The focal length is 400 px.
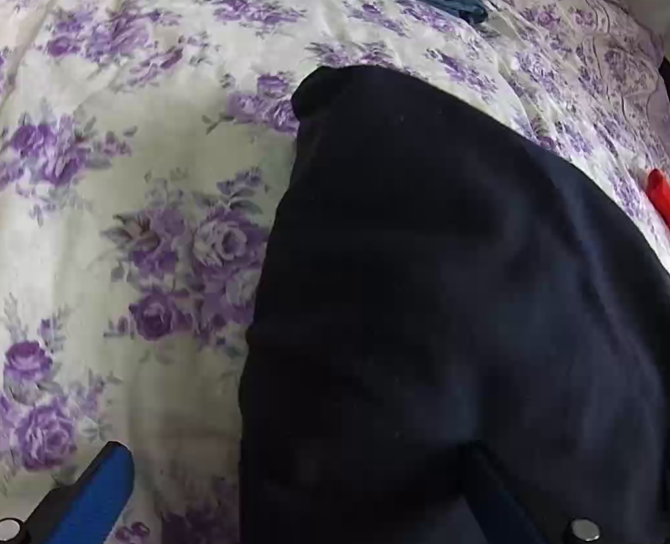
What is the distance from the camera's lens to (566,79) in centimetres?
44.5

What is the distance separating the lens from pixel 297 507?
0.282ft

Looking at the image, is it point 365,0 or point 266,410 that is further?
point 365,0

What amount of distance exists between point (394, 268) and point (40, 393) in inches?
4.28

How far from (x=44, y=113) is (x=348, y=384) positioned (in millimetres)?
165

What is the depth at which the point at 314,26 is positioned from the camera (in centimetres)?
22.8

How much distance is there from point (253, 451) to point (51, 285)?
3.35 inches

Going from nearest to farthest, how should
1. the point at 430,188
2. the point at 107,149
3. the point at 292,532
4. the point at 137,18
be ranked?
the point at 292,532
the point at 430,188
the point at 107,149
the point at 137,18

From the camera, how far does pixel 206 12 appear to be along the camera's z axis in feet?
0.65

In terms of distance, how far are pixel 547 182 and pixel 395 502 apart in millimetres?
104

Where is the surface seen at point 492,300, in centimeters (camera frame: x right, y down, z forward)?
(4.0, 0.6, 9.7)

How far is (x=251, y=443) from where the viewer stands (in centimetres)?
9.7

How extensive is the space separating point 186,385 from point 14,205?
0.309 feet

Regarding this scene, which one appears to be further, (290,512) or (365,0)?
(365,0)

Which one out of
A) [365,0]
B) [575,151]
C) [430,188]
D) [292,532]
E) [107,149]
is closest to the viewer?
[292,532]

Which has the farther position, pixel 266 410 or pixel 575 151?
pixel 575 151

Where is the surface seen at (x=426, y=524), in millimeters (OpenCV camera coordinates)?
(25, 62, 84)

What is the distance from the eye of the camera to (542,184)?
113 millimetres

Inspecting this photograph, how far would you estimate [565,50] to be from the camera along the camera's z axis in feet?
1.65

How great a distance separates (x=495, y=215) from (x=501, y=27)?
0.43m

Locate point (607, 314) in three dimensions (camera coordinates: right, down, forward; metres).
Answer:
(0.091, 0.010, 0.111)

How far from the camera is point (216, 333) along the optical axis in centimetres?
12.4

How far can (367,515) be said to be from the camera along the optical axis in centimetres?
8.3
